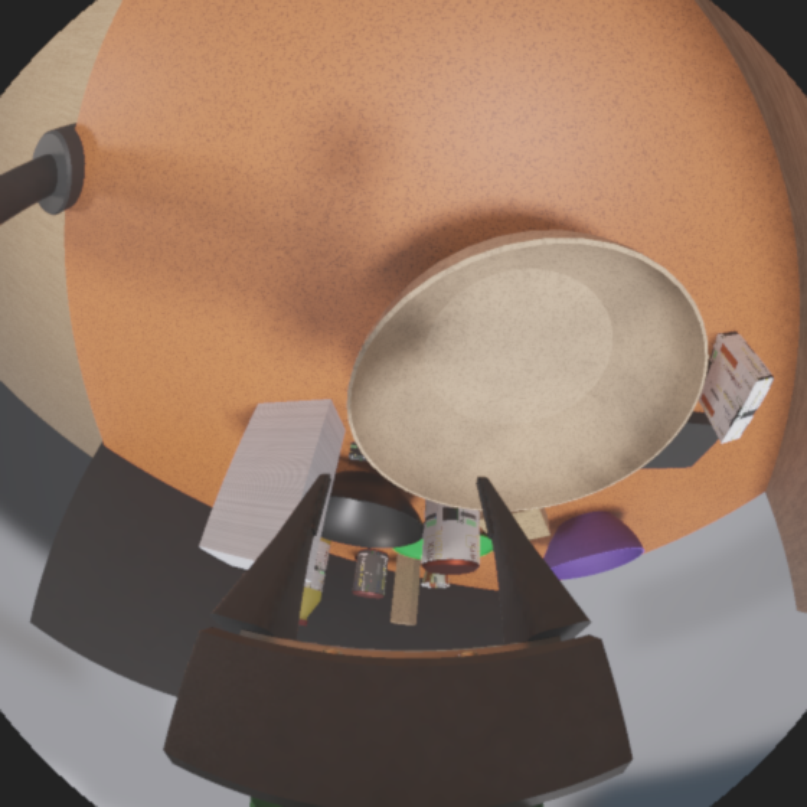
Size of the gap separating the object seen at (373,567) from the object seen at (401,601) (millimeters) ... 23 mm
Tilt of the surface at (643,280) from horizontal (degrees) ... 60 deg
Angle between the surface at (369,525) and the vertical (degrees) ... 40 deg
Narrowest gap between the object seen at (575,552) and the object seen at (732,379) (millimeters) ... 251 mm
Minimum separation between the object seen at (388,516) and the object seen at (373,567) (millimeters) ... 224 mm
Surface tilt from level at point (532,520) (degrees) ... 0 deg
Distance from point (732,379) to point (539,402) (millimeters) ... 206 mm
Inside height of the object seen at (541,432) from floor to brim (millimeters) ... 73 mm
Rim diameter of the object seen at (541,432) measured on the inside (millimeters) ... 249 mm
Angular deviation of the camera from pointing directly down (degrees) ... 47 deg
